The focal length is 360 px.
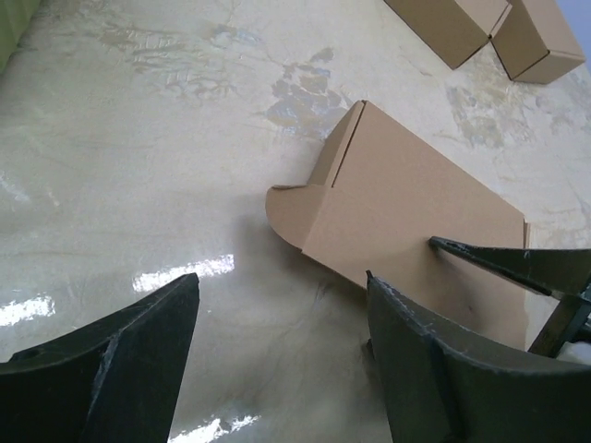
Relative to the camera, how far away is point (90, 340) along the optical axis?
81mm

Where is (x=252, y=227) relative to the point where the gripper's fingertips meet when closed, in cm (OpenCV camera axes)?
(-2.6, -2.2, 10.6)

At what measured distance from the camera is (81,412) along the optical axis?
6.9cm

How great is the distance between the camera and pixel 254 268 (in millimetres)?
245

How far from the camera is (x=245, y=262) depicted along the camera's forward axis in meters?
0.244

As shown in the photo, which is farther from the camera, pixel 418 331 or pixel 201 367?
pixel 201 367

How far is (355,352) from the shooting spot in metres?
0.257

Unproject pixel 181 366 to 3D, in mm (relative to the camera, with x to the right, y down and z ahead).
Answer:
(-42, 50, 126)

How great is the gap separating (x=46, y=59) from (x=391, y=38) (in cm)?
32.7

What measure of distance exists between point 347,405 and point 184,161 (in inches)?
7.88

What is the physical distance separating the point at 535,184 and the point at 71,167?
46.5cm

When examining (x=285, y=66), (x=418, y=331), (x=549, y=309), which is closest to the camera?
(x=418, y=331)

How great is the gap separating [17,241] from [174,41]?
18.0 centimetres

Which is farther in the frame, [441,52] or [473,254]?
[441,52]

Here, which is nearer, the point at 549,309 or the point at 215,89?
the point at 215,89

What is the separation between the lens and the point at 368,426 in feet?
0.799

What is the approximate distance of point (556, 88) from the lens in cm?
52.8

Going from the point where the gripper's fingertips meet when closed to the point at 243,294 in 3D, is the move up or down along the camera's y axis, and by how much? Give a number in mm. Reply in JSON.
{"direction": "down", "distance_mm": 22}

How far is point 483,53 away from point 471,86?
0.252 ft

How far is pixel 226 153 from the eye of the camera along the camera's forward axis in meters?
0.264

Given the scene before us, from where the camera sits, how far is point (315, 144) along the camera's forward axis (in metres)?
0.301

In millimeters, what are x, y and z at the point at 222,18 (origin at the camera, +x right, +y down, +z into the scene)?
(-67, -174, 302)

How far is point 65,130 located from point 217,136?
0.315 feet

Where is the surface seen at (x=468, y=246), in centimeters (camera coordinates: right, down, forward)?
(9.7, 1.3, 20.8)

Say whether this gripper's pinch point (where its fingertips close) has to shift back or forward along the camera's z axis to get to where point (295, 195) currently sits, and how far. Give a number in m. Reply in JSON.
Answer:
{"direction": "forward", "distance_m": 0.067}

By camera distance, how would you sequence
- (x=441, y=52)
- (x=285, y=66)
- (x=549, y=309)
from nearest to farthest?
(x=285, y=66) < (x=549, y=309) < (x=441, y=52)

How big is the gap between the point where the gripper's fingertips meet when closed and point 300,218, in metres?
0.066
